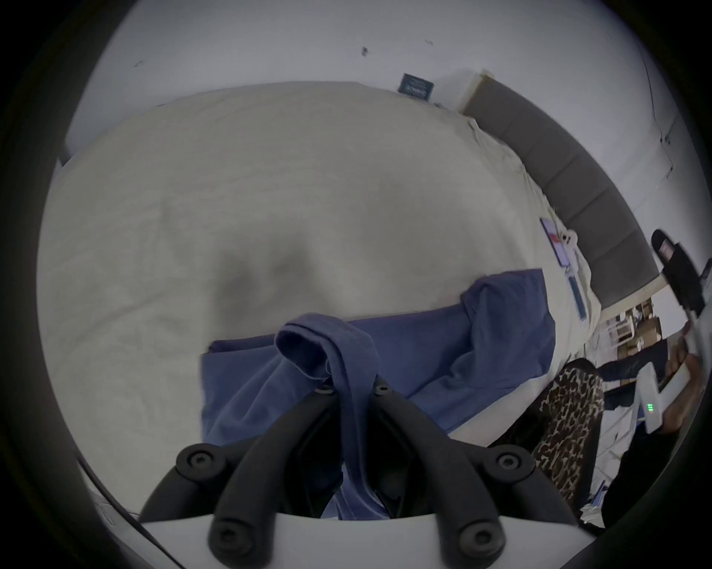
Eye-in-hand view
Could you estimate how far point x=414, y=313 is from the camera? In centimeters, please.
That's 23.5 centimeters.
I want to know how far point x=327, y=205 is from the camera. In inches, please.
Point x=327, y=205 sits about 10.5 inches away.
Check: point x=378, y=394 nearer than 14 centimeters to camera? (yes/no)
yes
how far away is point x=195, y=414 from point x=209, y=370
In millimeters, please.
Best guess: 50 millimeters.
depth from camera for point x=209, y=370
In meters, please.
The camera is 0.155 meters from point x=209, y=370.
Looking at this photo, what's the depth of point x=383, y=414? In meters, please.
I'd say 0.072 meters.
